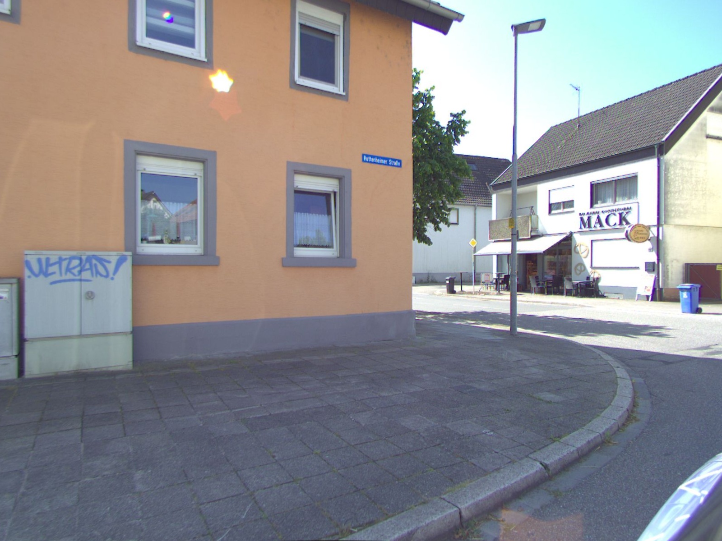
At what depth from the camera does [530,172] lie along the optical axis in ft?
86.1

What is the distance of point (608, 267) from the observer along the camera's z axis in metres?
22.0

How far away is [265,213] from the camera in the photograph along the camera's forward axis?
7.03m

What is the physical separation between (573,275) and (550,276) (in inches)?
64.9

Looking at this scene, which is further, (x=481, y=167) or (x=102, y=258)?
(x=481, y=167)

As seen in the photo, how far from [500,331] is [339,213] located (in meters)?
4.43

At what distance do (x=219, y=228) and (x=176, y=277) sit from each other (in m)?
0.94

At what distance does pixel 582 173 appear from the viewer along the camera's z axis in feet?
75.8

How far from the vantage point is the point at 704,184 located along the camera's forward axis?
20237 millimetres

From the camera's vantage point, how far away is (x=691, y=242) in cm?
2001

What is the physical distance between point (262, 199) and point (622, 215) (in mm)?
19537

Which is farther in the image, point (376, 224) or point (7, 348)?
point (376, 224)

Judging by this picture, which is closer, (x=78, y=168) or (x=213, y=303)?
(x=78, y=168)

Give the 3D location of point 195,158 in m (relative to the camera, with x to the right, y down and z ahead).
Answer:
(-2.44, -1.59, 6.42)

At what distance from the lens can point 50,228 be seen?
5.44 m

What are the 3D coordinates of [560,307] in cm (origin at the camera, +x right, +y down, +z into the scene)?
(757, 135, 1762)

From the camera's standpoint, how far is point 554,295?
72.4 ft

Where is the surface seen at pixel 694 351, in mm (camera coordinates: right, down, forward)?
(5960, 1399, 8431)

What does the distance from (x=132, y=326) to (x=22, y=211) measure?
1893 mm

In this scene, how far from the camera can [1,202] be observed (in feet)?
16.9

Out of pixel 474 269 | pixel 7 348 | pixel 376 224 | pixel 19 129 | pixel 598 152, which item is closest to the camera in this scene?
pixel 7 348

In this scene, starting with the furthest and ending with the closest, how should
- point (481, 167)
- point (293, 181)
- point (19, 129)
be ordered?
point (481, 167)
point (293, 181)
point (19, 129)

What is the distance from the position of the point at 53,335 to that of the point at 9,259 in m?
1.10
